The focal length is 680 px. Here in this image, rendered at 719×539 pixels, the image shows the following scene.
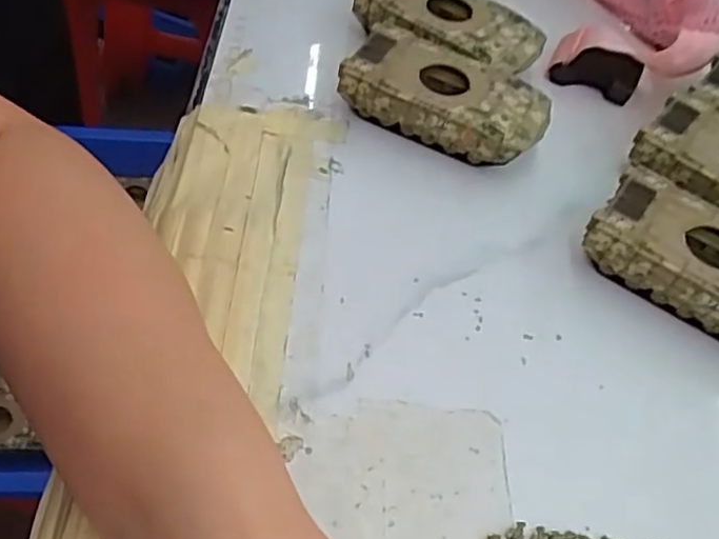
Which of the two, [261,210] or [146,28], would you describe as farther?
[146,28]

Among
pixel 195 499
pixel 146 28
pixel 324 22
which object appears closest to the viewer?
pixel 195 499

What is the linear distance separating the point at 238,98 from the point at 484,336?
6.85 inches

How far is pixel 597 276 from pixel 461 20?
15.8 cm

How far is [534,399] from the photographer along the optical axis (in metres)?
0.280

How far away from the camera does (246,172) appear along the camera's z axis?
0.322 m

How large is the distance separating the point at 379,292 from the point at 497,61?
0.151 m

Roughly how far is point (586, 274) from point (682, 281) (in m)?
0.038

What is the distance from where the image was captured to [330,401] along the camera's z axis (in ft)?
0.851

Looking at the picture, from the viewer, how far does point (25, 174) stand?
0.237m

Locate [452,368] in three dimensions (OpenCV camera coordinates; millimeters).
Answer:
(36, 41, 280)

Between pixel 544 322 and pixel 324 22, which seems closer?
pixel 544 322

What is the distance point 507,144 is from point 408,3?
0.364 feet

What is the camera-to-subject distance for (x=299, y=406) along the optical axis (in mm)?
255

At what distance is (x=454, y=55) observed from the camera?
0.374 metres

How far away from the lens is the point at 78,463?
0.174 meters

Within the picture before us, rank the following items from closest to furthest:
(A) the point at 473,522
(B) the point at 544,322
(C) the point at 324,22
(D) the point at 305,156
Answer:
(A) the point at 473,522 → (B) the point at 544,322 → (D) the point at 305,156 → (C) the point at 324,22

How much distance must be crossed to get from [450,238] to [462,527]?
0.132 m

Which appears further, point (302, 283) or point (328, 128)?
point (328, 128)

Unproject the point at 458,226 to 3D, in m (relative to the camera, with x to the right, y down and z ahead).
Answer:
(0.042, -0.018, 0.326)

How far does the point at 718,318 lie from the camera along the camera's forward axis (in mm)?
305

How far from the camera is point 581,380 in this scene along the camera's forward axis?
291mm

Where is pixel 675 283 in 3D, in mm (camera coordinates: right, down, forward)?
(125, 8, 306)
